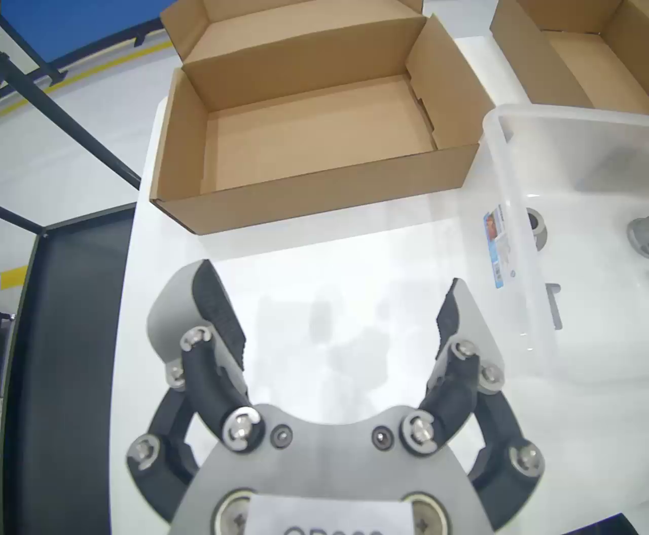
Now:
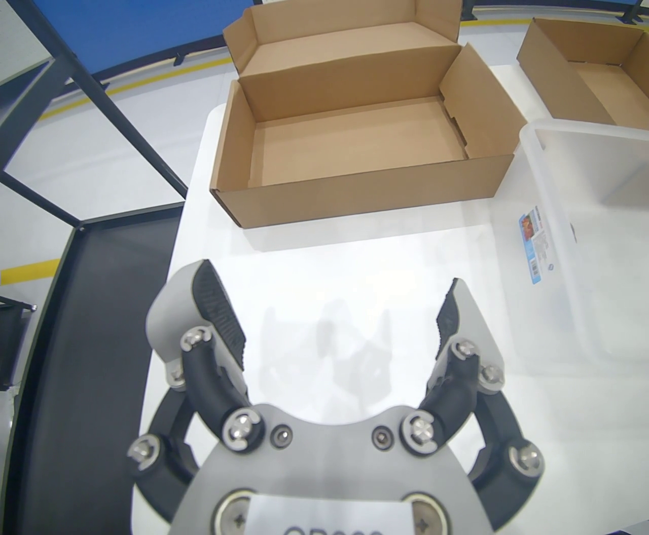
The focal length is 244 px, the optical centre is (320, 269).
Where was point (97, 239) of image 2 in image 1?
[62, 244]
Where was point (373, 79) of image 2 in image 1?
[333, 59]
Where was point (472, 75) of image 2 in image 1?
[439, 51]
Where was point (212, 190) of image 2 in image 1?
[152, 200]
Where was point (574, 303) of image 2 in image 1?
[533, 317]
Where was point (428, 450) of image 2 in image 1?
on the gripper
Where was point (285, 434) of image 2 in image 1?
on the gripper
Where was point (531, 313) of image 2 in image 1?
[495, 317]
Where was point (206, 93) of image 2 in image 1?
[170, 74]
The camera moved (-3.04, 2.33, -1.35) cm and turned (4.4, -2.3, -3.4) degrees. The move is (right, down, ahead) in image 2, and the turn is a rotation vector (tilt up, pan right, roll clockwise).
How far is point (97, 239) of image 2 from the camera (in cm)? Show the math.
In image 1: (62, 244)
Lens distortion: too large to triangulate
Depth by eye: about 54.7 cm
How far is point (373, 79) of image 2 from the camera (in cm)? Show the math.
In image 1: (333, 59)
Lens distortion: too large to triangulate
Depth by eye: about 33.2 cm
